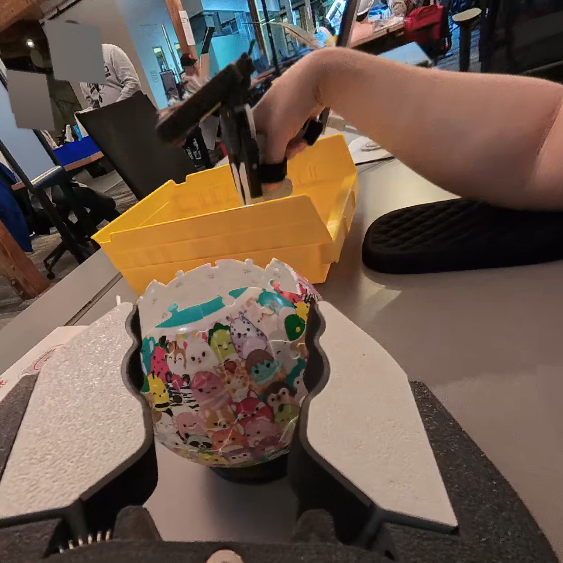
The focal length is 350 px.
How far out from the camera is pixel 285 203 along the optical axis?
33.7 centimetres

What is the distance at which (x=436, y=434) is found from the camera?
0.256ft

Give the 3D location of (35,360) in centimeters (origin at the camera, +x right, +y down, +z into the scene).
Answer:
(-31.0, 9.9, 39.1)

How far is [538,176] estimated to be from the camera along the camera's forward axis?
13.15 inches

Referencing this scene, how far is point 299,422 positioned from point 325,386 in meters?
0.01

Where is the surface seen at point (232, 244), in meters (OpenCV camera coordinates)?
(-0.055, -0.037, 0.380)

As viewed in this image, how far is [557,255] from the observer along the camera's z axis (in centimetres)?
33.0

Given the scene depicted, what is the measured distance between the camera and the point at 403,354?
0.28 metres

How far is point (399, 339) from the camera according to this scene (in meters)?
0.29

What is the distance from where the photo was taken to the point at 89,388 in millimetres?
77

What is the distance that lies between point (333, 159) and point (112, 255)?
0.32 metres

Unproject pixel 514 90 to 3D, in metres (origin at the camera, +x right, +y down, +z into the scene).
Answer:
(0.178, -0.145, 0.332)

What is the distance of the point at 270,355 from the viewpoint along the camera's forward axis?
0.15m

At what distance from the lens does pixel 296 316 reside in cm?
16.6

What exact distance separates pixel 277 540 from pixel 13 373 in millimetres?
389

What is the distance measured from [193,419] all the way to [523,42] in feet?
6.60

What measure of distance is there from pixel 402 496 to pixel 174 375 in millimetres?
111
